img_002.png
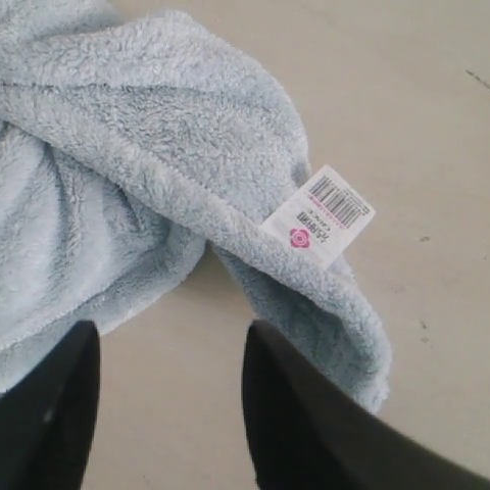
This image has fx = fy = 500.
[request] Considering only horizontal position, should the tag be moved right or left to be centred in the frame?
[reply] left
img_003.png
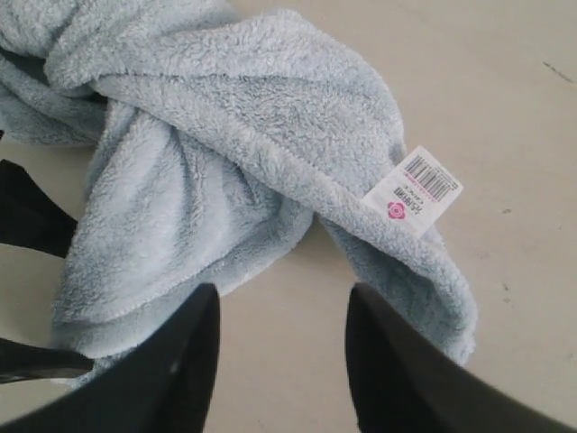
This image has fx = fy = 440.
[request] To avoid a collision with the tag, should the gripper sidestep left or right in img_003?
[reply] left
